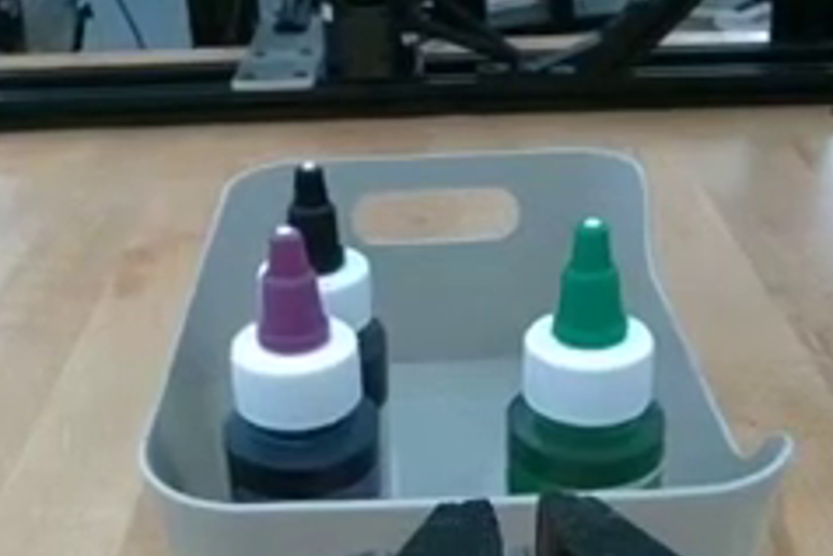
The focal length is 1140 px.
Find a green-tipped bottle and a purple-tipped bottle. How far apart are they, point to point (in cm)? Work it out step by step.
Green-tipped bottle: pixel (582, 414), depth: about 24.2 cm
Purple-tipped bottle: pixel (302, 414), depth: about 23.9 cm
Gap in the image plane: about 5.9 cm
Depth gap = 24.2 - 23.9 = 0.3 cm
Straight-line distance = sqrt(gap in the image plane^2 + depth gap^2) = sqrt(5.9^2 + 0.3^2) = 5.9 cm
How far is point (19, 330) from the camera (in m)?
0.466
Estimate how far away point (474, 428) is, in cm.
39.6
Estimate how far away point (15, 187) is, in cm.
61.2
